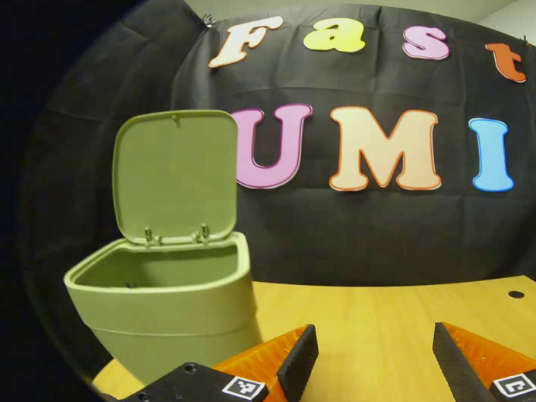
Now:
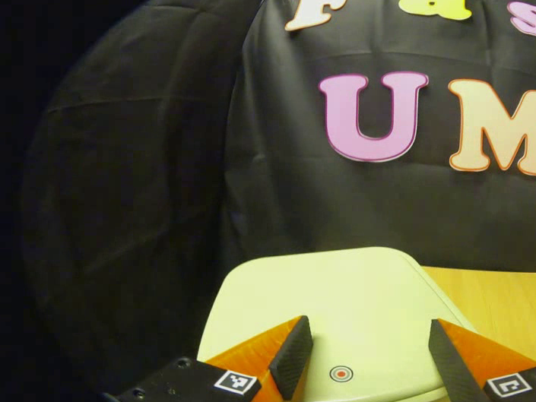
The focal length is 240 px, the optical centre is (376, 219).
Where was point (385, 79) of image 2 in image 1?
[277, 112]
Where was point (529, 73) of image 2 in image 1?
[410, 94]
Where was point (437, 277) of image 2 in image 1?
[329, 294]
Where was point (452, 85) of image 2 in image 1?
[334, 113]
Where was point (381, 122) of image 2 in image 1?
[271, 152]
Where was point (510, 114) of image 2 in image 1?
[387, 134]
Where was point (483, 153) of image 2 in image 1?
[361, 173]
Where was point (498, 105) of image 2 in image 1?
[376, 127]
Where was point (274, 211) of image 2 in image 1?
hidden
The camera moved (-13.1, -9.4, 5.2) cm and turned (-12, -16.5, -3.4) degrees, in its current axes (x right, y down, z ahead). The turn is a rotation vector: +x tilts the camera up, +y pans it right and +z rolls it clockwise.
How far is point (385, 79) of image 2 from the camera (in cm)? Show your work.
Match in image 1: (277, 112)
Lens distortion: too large to triangulate
Depth ≈ 56.9 cm
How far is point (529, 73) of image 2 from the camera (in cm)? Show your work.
Match in image 1: (410, 94)
Lens distortion: too large to triangulate
Depth ≈ 47.8 cm
